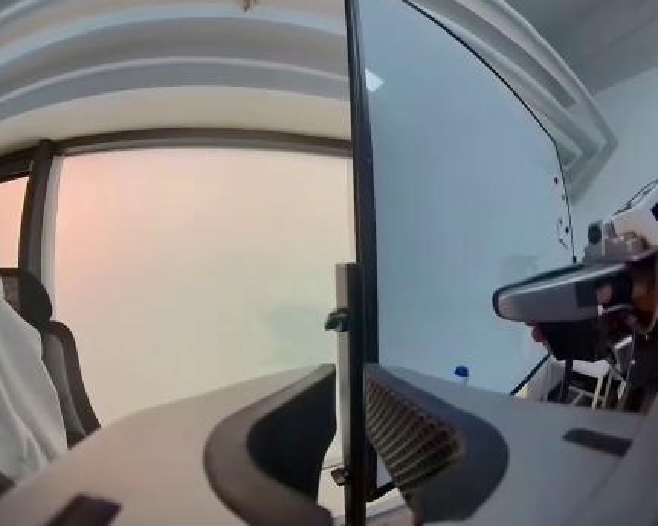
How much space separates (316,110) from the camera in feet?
2.719

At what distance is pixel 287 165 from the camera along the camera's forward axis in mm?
1048

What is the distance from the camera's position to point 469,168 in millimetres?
334

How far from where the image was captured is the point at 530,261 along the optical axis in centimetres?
45.6

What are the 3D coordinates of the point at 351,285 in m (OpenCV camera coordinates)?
(0.022, 0.023, 0.225)

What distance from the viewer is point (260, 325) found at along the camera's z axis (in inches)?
39.34

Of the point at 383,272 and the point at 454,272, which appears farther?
the point at 454,272

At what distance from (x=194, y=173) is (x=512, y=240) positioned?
46.12 inches

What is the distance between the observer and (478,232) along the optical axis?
336 mm

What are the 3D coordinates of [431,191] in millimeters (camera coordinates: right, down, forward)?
(138, -97, 285)

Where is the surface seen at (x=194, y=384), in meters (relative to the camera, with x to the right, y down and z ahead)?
(-0.608, 0.551, 0.901)

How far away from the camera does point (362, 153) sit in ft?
0.785

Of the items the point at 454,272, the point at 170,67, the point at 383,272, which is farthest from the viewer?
the point at 170,67

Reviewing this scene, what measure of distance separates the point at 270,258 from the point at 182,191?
49.9 cm

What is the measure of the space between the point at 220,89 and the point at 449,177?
32.10 inches

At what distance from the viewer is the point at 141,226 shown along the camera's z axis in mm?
847

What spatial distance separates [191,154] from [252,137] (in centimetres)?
29.0

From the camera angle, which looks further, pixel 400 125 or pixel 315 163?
pixel 315 163

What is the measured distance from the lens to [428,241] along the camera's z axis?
27.9cm

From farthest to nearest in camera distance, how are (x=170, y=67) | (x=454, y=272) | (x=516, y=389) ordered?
(x=170, y=67) > (x=516, y=389) > (x=454, y=272)

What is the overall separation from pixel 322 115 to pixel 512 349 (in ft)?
3.382

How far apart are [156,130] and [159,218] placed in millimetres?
402

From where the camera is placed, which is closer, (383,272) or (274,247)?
(383,272)
